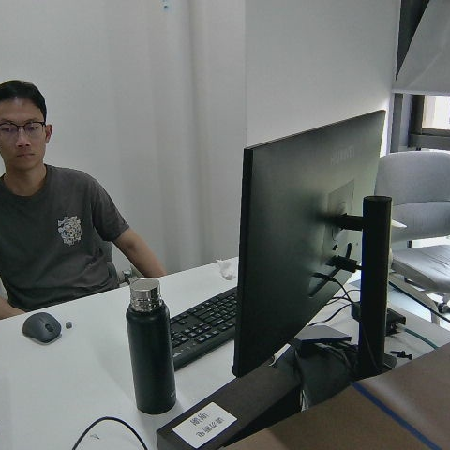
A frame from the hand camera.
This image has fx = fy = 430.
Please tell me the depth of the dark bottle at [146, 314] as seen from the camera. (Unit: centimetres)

67.6 centimetres

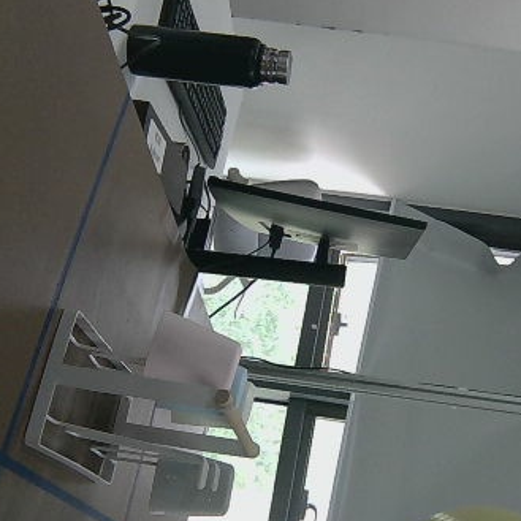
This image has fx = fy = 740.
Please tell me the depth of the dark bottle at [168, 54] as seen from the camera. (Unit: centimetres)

102.4 centimetres

